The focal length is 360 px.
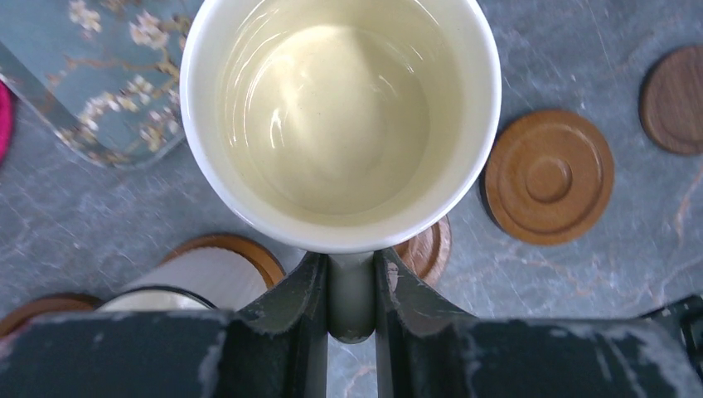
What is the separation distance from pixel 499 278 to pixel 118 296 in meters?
0.270

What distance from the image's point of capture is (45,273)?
272 millimetres

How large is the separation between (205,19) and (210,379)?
0.094 meters

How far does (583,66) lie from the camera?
0.951ft

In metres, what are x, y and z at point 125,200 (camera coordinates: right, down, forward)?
(-0.177, 0.000, 0.271)

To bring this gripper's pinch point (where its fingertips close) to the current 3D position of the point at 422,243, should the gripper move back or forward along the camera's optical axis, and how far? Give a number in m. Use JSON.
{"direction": "forward", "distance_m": 0.138}

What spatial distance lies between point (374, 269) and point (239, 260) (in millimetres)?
174

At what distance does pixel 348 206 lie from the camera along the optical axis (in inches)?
5.08

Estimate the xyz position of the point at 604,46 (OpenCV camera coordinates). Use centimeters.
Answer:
(20.2, -12.6, 28.9)

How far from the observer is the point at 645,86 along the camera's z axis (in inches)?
11.49

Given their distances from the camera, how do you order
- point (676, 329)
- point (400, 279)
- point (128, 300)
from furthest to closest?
point (676, 329), point (128, 300), point (400, 279)

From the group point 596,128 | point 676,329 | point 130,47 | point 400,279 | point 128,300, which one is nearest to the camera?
point 400,279

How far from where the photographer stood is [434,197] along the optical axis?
105mm

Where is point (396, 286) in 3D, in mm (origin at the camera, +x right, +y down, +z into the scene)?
(10, 22, 92)

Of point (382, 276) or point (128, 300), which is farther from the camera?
point (128, 300)

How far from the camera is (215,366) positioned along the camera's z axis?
0.101 feet

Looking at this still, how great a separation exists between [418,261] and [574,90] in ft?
0.623

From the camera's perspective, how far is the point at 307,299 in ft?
0.274

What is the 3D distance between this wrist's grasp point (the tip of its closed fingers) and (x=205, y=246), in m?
0.165

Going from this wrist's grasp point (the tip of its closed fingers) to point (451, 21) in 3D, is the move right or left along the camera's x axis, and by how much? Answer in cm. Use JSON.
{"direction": "right", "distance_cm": 3.0}

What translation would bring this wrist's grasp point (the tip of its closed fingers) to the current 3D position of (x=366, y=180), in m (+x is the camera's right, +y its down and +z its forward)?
(0.005, -0.026, -0.016)

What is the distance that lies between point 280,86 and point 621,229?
0.318m

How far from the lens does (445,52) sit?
0.114m

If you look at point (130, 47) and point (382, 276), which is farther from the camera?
point (130, 47)

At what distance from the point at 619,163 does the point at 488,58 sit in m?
0.272

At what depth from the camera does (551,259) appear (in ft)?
0.996

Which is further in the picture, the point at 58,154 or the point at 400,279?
the point at 58,154
